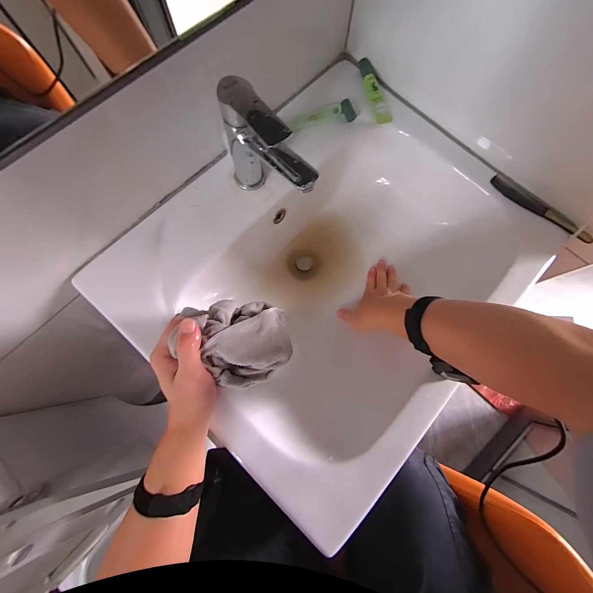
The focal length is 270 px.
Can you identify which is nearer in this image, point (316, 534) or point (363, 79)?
point (316, 534)

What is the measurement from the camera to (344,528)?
32.5cm

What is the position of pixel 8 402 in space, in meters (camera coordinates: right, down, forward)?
(-0.510, 0.187, 0.481)

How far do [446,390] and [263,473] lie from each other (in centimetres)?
26.4

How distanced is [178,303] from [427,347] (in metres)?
0.337

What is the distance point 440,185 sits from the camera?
49.2 cm

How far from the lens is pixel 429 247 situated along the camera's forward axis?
1.713 feet

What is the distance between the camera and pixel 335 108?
468mm

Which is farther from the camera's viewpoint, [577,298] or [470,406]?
[577,298]

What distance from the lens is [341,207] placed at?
0.557m

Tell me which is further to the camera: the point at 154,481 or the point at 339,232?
the point at 339,232

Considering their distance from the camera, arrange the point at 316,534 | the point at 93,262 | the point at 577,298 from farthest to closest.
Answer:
the point at 577,298, the point at 93,262, the point at 316,534

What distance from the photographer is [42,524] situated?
427 mm

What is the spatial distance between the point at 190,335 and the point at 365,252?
40.9cm

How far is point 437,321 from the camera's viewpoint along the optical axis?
30.2cm

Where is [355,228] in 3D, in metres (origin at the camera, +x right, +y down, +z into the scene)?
(0.122, -0.141, 0.565)

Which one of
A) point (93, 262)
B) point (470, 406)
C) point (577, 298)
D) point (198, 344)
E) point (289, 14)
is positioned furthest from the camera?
point (577, 298)

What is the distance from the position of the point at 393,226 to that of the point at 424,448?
98.1 cm

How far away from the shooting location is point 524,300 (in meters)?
1.293

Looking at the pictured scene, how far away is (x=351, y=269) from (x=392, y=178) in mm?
190

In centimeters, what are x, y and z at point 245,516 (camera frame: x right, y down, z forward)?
(-6.9, 29.9, 37.0)

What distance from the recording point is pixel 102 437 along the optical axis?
2.174ft

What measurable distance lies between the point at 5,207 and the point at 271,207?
321 millimetres
